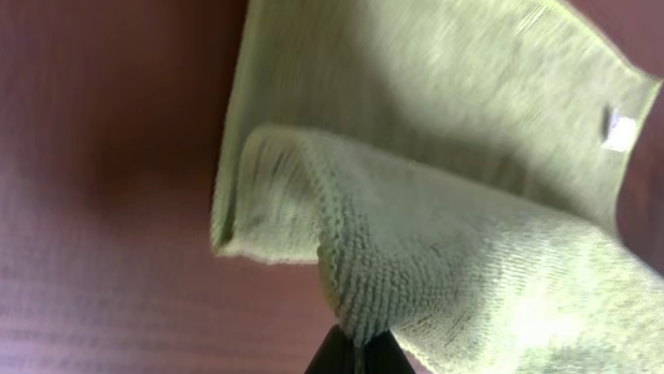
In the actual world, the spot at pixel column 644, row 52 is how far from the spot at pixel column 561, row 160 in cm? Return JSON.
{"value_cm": 15}
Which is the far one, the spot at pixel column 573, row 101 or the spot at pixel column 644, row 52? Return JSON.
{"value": "spot at pixel column 644, row 52"}
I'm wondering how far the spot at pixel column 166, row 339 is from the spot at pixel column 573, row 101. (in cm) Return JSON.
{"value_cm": 26}
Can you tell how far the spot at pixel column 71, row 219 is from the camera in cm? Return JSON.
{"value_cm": 12}
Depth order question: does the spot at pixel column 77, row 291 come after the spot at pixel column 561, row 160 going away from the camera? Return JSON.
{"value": false}
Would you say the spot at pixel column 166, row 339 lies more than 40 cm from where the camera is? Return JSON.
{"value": false}
